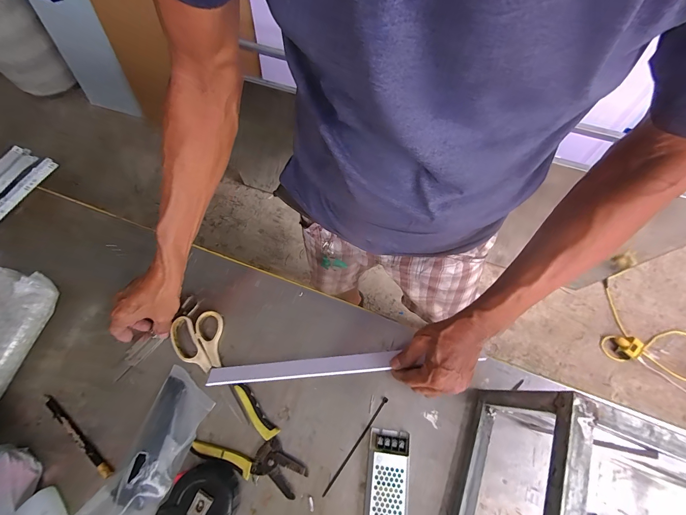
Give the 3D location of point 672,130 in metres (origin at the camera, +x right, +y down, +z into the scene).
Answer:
(0.251, -0.097, 0.236)

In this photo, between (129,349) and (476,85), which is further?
(129,349)

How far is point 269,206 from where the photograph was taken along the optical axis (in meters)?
1.439

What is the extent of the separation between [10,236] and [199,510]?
564 mm

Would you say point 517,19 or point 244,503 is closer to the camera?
point 517,19

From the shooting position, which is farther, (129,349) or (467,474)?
(129,349)

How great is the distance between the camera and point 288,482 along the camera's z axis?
409 millimetres

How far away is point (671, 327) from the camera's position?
3.999ft

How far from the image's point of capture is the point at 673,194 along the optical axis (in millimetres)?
278

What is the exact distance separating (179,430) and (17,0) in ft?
6.710

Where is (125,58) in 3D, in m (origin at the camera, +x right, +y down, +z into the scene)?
(-1.007, -0.924, 1.438)

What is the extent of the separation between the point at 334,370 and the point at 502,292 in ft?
0.819

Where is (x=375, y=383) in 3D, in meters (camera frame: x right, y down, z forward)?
(0.048, 0.186, 0.458)

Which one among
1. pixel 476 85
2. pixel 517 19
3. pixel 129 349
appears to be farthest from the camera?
pixel 129 349

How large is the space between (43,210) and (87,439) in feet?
1.400

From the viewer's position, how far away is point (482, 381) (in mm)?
458

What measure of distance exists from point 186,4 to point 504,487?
63.0cm

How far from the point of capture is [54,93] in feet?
5.477

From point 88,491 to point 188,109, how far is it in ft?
1.657

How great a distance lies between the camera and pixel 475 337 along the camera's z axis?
371mm

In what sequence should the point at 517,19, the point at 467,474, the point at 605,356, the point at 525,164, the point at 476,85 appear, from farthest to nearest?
the point at 605,356 > the point at 467,474 > the point at 525,164 > the point at 476,85 > the point at 517,19

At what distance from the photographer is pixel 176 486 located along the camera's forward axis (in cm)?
38.1

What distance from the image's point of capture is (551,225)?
0.348 metres
